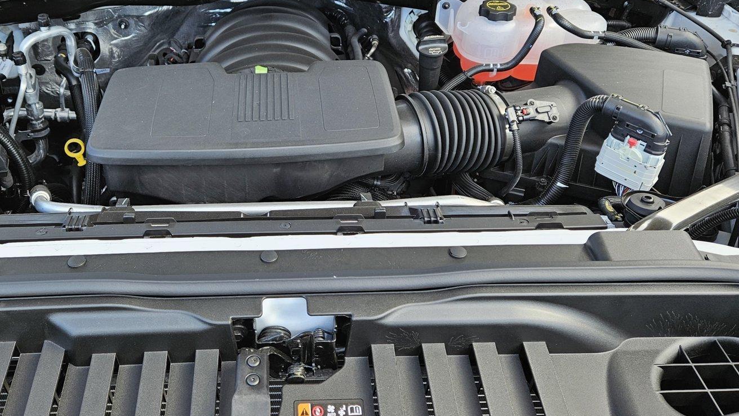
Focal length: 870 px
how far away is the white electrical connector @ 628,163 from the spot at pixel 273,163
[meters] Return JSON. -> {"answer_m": 0.53}
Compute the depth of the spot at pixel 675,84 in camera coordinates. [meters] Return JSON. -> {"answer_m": 1.38}
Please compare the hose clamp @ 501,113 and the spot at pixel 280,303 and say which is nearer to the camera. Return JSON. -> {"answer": "spot at pixel 280,303"}
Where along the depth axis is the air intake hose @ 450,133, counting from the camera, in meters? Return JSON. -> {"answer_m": 1.35}
